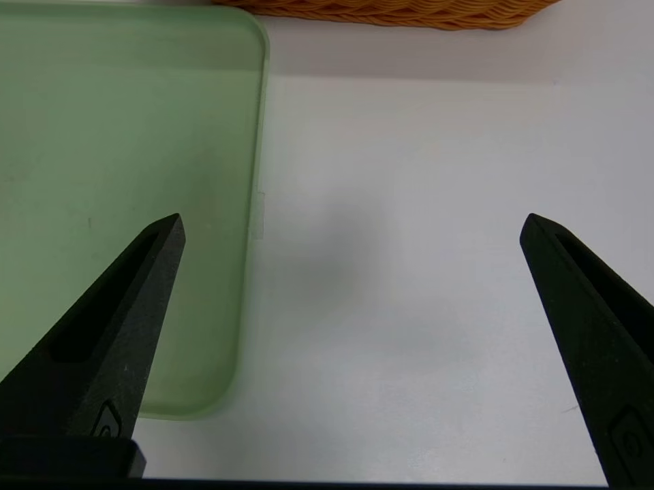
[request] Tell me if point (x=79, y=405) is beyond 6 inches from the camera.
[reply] No.
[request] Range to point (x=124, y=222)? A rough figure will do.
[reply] Looks like 11 inches.
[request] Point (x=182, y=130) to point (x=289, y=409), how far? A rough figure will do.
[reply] I'd say 8 inches.
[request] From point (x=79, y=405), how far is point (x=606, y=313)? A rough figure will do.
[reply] Best guess: 4 inches.
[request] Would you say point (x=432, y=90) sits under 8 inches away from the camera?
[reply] No.
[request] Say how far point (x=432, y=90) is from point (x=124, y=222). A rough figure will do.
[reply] approx 9 inches
